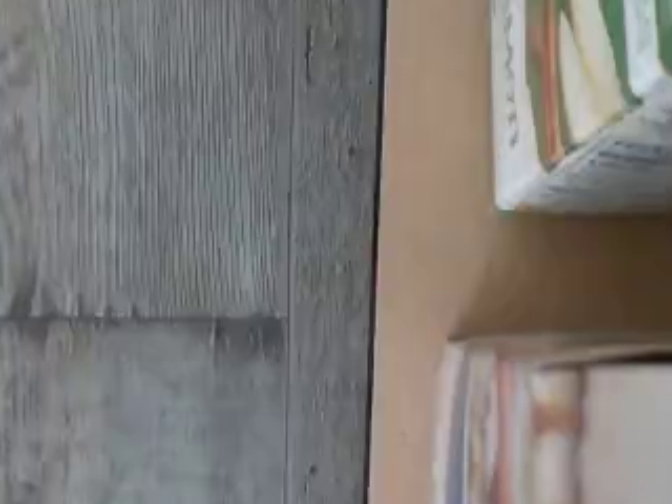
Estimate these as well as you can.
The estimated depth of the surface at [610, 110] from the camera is 18.3 cm.
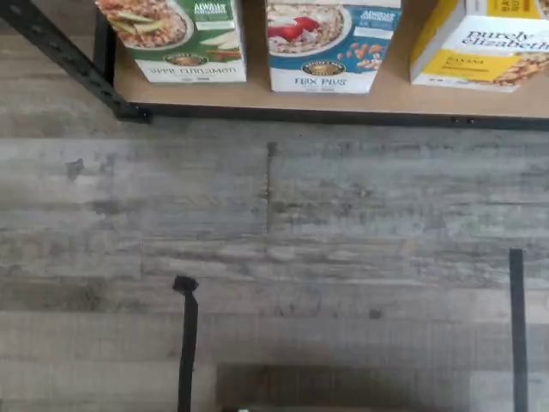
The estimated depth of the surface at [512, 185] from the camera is 73.9 cm.
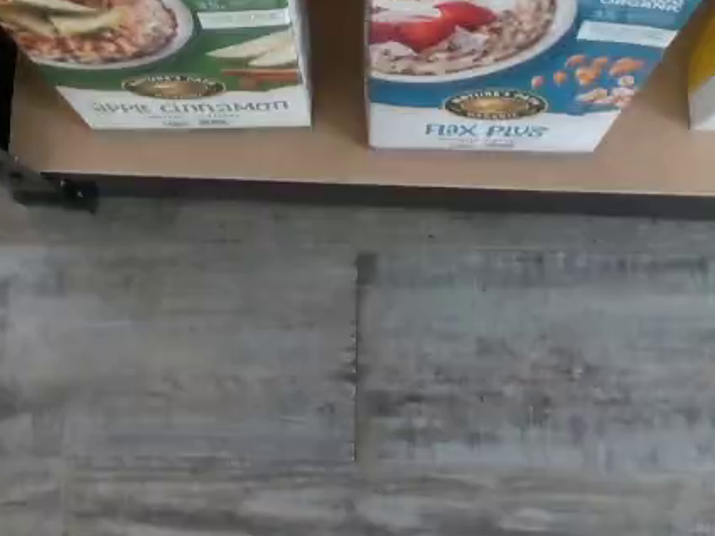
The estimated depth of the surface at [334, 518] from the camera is 62.8 cm.
